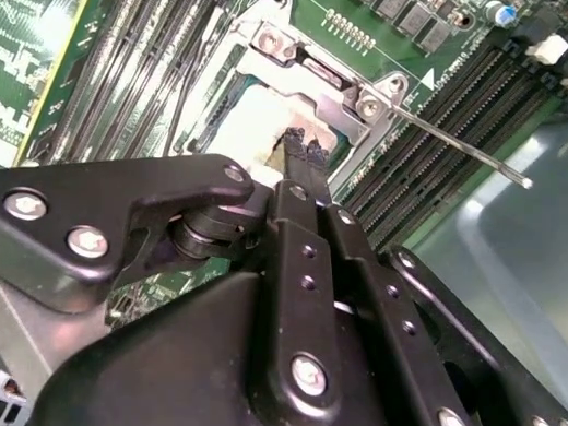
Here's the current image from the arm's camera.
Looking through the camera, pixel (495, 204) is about 19.2 centimetres away.
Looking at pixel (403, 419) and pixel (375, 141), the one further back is pixel (375, 141).
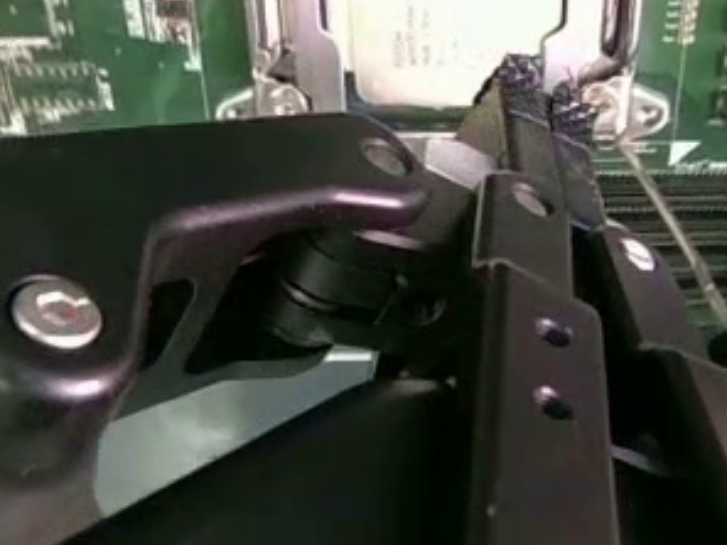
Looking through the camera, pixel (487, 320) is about 9.0 centimetres away.
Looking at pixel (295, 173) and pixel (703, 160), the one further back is pixel (703, 160).
